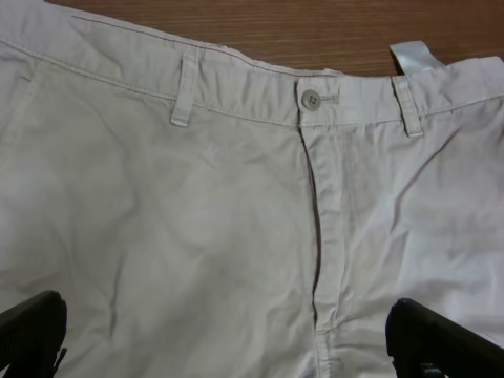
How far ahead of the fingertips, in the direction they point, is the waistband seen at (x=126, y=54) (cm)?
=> roughly 20.5 cm
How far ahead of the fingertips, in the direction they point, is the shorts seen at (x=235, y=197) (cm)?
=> roughly 15.6 cm
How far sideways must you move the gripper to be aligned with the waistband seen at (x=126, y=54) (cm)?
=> left 7.8 cm
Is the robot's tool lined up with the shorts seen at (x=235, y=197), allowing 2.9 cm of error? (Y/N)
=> N
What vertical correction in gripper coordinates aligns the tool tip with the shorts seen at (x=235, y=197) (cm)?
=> down 4.6 cm
